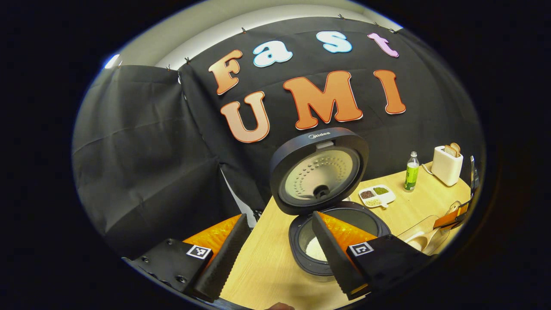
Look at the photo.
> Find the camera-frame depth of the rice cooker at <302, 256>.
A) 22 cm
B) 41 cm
A
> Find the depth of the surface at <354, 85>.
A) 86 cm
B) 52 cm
B
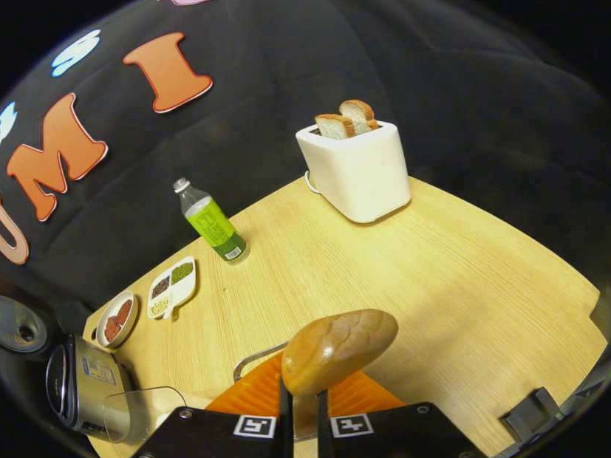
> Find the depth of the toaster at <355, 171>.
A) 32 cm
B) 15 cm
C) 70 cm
A
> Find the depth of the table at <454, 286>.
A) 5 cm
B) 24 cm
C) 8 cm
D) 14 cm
B
